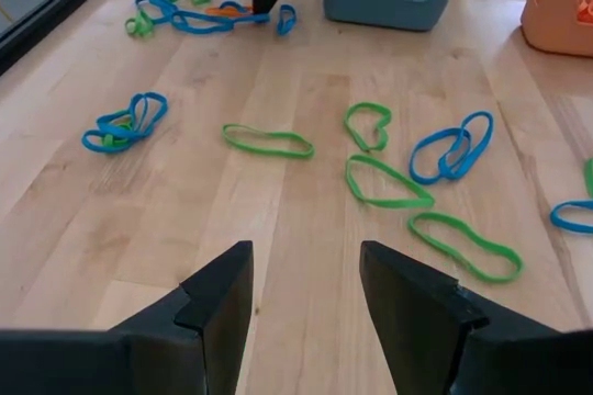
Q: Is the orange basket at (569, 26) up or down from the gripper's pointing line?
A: up
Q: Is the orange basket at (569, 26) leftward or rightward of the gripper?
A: right
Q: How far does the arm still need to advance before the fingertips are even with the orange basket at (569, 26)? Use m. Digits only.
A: 0.309
